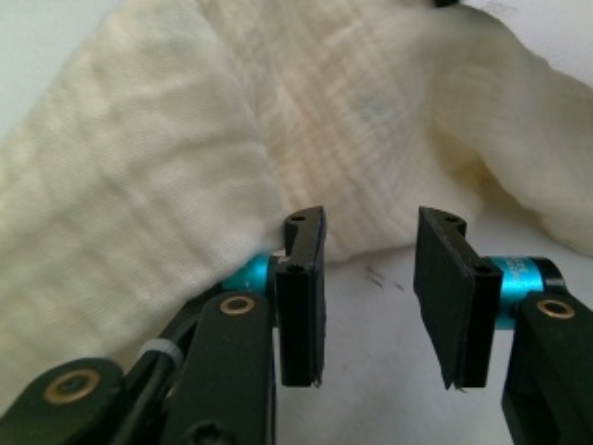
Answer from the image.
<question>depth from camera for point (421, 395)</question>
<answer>about 0.121 m</answer>
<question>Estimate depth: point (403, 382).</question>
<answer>about 0.124 m</answer>
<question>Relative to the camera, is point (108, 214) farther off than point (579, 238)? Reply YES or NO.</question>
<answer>NO</answer>
